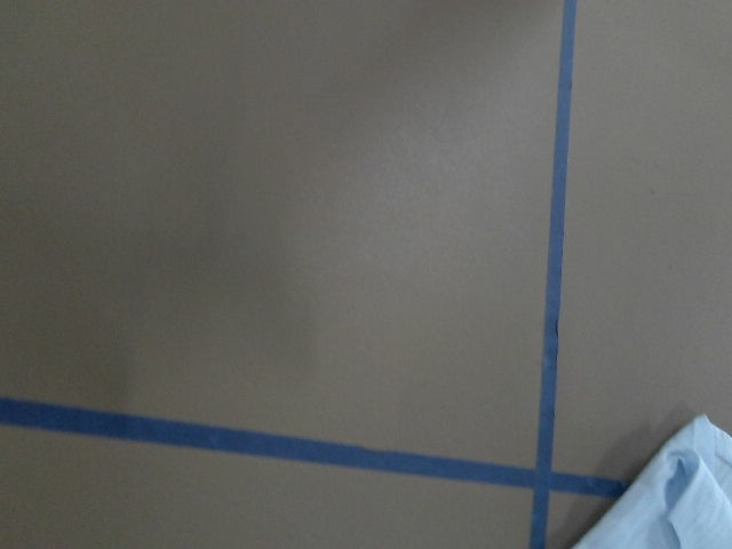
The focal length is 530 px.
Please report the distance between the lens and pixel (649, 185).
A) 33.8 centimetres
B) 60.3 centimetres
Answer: A
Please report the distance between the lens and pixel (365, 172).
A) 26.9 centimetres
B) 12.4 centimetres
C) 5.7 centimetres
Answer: A
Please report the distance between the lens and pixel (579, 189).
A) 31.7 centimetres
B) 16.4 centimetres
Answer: A
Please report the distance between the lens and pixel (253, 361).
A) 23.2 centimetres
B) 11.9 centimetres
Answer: A
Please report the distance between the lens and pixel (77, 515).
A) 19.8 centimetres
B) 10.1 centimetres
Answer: A
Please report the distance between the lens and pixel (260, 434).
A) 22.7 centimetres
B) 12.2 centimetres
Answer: A
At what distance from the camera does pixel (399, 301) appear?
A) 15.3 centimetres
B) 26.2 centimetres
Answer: B
